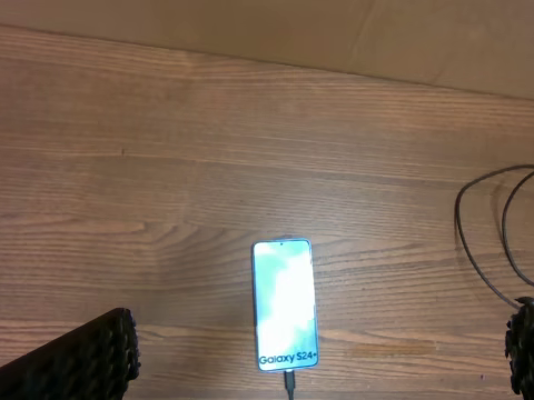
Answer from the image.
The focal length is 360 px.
What's the range from the camera to the phone @ 283,271?
Answer: The phone @ 283,271 sits about 18.4 inches away.
If you measured the phone @ 283,271 with a tape, what would you get along its longest side?
Answer: It's about 6.2 inches long.
In this image, is the phone @ 283,271 narrower than 2 inches?
Answer: No
